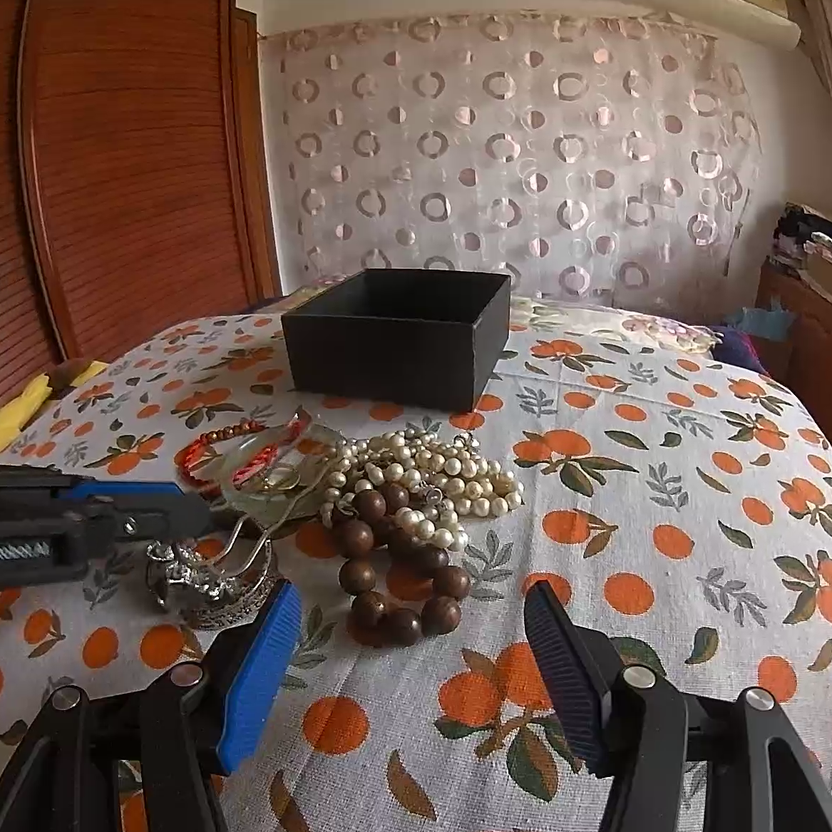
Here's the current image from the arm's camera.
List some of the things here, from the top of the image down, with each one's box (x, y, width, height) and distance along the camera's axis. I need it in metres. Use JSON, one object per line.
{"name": "black box", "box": [282, 269, 228, 143], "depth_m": 0.232}
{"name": "red bead bracelet", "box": [175, 420, 92, 75], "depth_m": 0.240}
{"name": "pearl necklace", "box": [319, 428, 204, 124], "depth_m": 0.192}
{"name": "silver bracelet", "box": [145, 540, 134, 90], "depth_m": 0.158}

